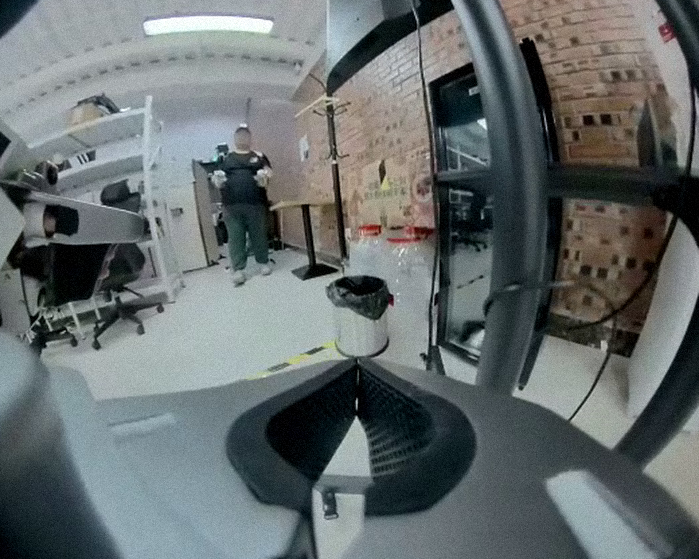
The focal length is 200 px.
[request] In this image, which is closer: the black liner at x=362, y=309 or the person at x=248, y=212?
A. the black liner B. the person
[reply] A
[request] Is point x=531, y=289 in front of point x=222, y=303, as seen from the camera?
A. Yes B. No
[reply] A
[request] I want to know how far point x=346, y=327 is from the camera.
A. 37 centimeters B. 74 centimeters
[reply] B
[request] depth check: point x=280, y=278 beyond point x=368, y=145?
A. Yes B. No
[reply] A
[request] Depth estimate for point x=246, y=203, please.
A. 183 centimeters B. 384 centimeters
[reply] A
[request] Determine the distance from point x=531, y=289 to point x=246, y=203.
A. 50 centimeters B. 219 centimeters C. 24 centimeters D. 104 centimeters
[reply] B
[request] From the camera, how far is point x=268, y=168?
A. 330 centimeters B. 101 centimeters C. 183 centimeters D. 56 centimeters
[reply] C
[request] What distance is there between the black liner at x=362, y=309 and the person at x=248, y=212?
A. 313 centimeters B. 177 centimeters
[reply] B
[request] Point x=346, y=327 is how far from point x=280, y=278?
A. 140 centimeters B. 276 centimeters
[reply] A
